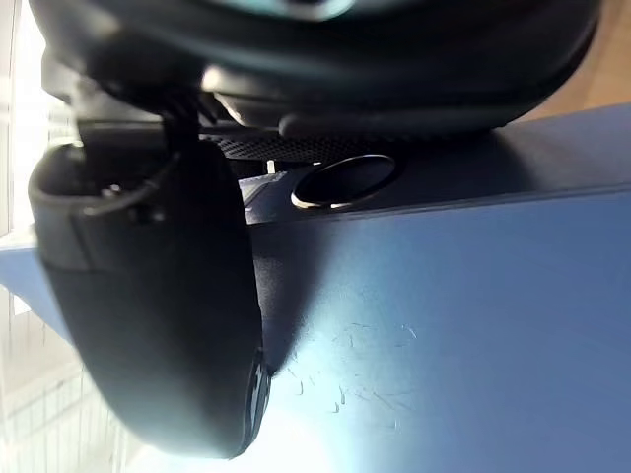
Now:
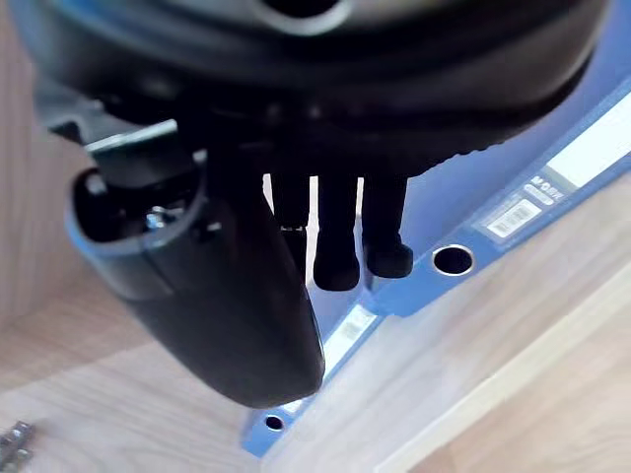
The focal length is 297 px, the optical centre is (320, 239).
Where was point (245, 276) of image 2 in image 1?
on the gripper
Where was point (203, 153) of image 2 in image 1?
moved
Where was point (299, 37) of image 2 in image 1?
on the gripper
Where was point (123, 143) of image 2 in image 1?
moved
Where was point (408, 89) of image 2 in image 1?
on the gripper
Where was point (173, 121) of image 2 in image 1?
moved
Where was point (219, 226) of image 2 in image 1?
on the gripper
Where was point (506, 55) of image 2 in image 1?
on the gripper
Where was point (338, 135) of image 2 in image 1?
on the gripper
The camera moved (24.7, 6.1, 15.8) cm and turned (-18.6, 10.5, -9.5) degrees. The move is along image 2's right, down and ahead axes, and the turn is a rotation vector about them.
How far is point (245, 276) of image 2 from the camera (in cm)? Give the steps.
Same point in image 1: it moves with the camera, so can't triangulate
Estimated depth: about 6.3 cm
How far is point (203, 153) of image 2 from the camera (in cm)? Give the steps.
Same point in image 1: it moved, so can't triangulate
Estimated depth: about 5.3 cm
